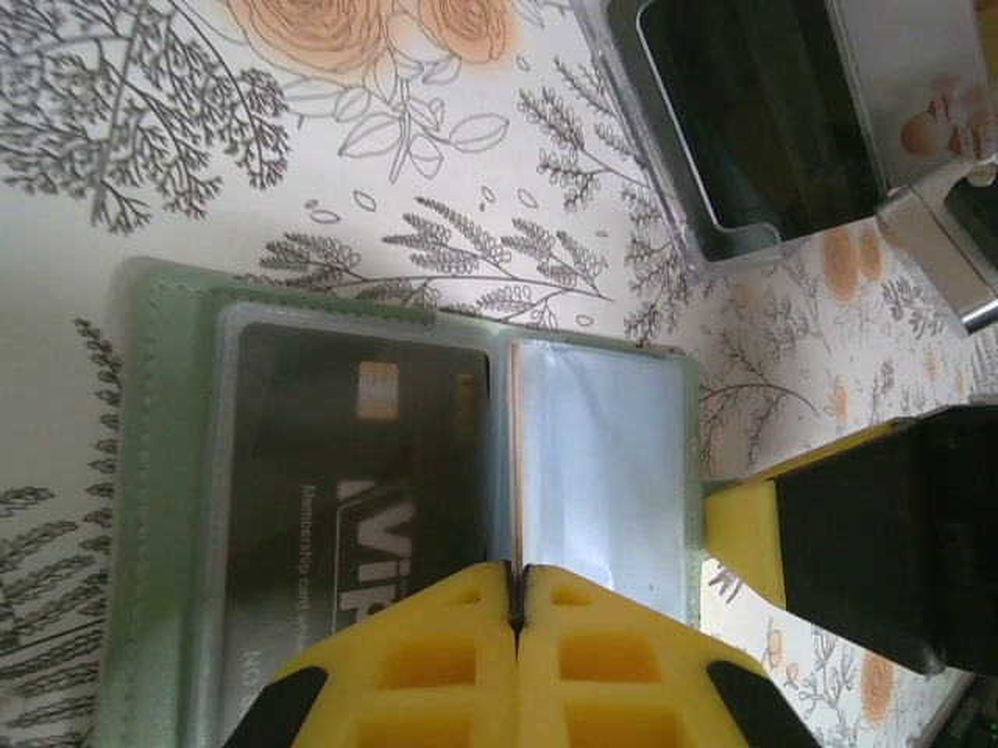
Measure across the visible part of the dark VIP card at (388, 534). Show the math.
True size ~ 4.9 cm
Opposite edges: (230, 528), (486, 538)
Apparent size = sqrt((486 - 230)**2 + (538 - 528)**2) = 256 px
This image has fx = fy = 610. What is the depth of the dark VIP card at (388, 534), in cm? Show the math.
Distance = focal length * true size / apparent size = 610 * 4.9 / 256 = 11.7 cm
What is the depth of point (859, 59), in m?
0.172
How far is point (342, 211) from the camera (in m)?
0.127
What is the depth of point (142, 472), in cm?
10.1
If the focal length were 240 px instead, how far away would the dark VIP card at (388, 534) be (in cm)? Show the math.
Distance = focal length * true size / apparent size = 240 * 4.9 / 256 = 4.6 cm
